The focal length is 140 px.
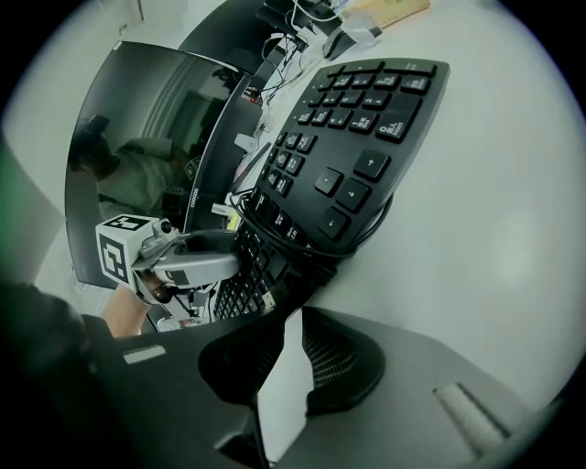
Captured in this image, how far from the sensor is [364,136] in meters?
0.074

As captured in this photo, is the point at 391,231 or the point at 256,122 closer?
the point at 391,231

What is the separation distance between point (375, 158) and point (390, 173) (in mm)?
13

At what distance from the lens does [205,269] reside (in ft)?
0.403

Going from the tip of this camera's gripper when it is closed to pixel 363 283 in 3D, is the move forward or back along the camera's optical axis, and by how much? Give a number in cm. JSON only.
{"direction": "back", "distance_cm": 2.9}

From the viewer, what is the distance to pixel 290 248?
10.6 centimetres

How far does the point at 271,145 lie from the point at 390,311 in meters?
0.305

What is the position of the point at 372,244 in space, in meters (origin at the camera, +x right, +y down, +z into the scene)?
(0.048, 0.005, 0.078)

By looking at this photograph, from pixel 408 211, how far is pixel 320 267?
2.59 inches

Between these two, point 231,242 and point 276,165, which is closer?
point 276,165

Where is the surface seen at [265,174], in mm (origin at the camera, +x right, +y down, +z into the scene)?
(-28, -63, 132)

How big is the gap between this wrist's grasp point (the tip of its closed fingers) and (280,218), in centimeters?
6.9

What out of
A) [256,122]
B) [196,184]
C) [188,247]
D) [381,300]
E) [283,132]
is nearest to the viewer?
[381,300]

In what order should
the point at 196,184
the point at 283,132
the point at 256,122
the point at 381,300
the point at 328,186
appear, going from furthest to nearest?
1. the point at 256,122
2. the point at 196,184
3. the point at 283,132
4. the point at 328,186
5. the point at 381,300

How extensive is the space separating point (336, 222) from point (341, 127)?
0.244 feet

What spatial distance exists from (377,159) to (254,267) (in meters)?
0.137

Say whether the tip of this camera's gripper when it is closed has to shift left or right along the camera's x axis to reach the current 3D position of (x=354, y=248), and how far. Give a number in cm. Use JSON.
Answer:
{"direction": "right", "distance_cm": 4.7}

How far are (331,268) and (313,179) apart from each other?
6.8 centimetres

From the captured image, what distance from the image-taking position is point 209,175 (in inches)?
11.77

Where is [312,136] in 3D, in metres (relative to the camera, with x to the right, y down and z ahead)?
(0.016, -0.084, 0.101)

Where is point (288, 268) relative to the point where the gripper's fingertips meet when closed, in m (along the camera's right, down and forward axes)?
(0.004, -0.027, 0.003)

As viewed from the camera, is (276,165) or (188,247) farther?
(188,247)

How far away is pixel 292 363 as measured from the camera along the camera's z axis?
0.357ft

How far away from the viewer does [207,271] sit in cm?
12.4

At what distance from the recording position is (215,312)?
0.740 feet

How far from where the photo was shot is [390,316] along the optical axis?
0.200ft

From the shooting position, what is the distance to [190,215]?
28.2cm
